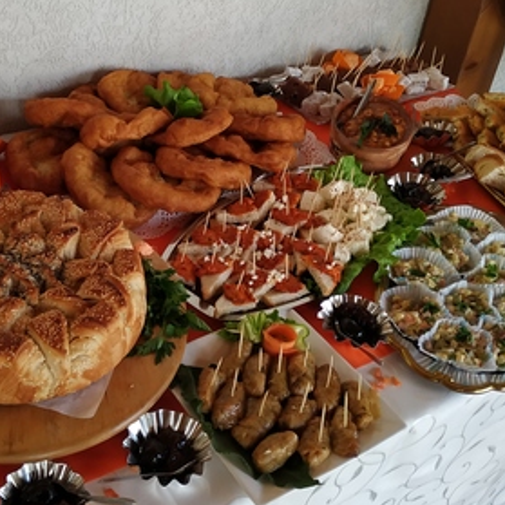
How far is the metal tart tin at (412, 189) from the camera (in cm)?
117.3
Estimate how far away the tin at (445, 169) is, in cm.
122.7
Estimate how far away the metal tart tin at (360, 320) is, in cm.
84.6
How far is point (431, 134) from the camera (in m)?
1.305
